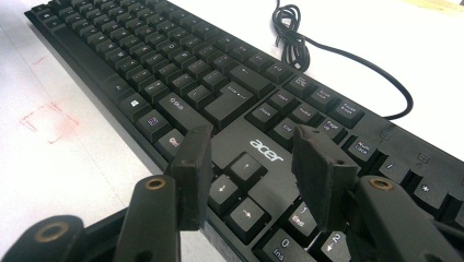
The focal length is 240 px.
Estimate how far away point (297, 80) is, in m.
0.18
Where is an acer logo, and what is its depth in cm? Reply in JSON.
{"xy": [269, 154], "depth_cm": 14.5}
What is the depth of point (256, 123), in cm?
15.8
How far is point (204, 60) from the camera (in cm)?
19.8
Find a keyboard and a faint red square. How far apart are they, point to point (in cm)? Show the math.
Keyboard: pixel (177, 76), depth ≈ 18.8 cm
Faint red square: pixel (48, 122), depth ≈ 18.5 cm
Difference in the image plane ≈ 10.8 cm
Depth difference = 18.8 - 18.5 = 0.3 cm
Straight-line distance = √(difference in the image plane² + depth difference²) = √(10.8² + 0.3²) = 10.8 cm
